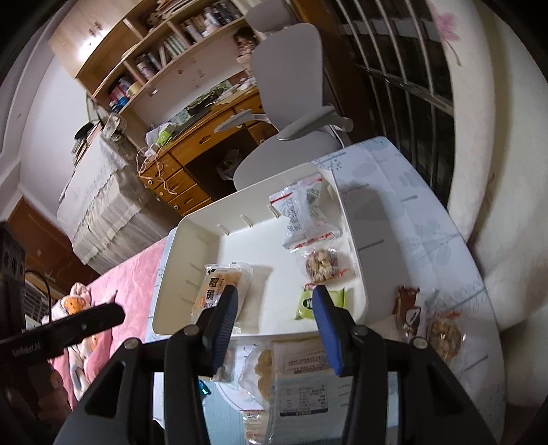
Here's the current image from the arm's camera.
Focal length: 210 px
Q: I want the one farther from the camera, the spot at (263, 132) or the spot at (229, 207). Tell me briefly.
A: That would be the spot at (263, 132).
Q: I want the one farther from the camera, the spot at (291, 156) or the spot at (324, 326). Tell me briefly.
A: That would be the spot at (291, 156).
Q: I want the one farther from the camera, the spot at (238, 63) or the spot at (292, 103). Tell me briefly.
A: That would be the spot at (238, 63).
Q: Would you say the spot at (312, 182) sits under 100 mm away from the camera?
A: Nope.
